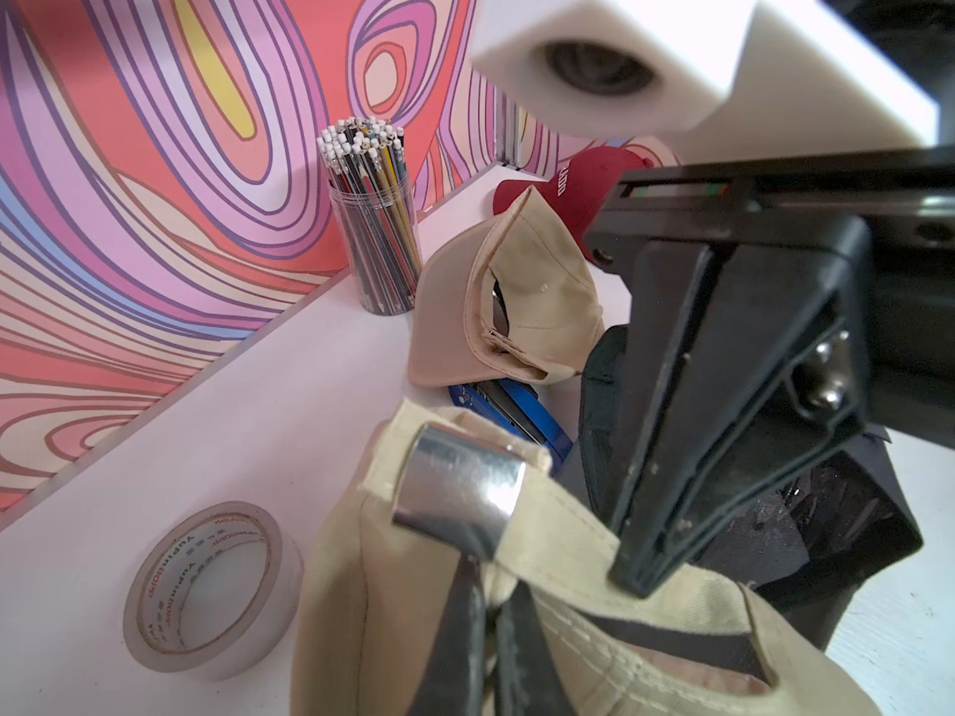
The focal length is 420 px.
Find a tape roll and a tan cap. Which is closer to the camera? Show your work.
Tape roll: at (232, 525), depth ≈ 31.9 cm
Tan cap: at (521, 251), depth ≈ 45.5 cm
Compare the depths: 31.9 < 45.5
Closer to the camera: tape roll
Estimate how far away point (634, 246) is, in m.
0.125
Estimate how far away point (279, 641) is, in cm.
29.7
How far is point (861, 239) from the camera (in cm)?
8.7
